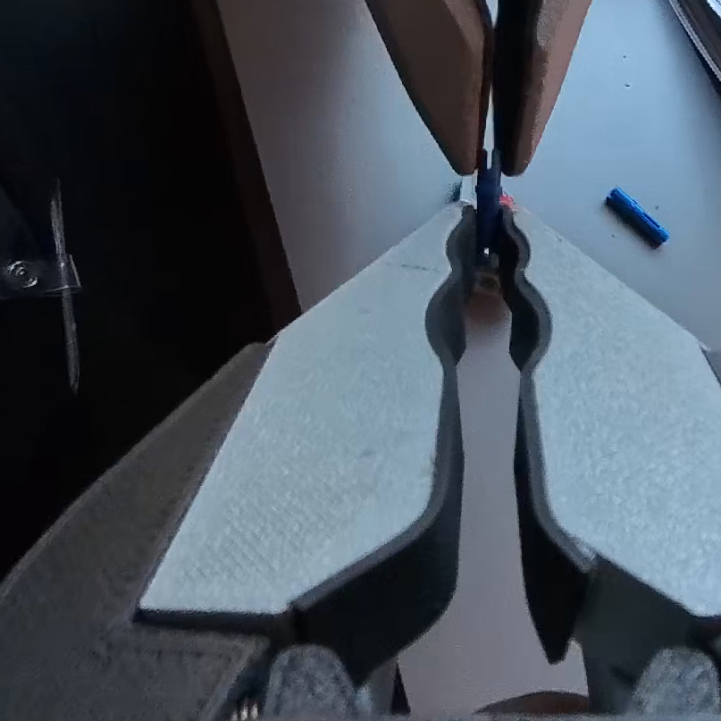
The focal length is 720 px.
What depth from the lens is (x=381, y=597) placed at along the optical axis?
72mm

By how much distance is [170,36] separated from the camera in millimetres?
403

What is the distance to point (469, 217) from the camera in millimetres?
124

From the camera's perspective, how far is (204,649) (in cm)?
6.8

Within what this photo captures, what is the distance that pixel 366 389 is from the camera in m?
0.09

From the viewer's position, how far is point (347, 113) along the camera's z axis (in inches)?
8.19

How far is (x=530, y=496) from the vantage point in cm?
7.7

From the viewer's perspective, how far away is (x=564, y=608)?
7.6cm

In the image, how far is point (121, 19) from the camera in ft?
1.31
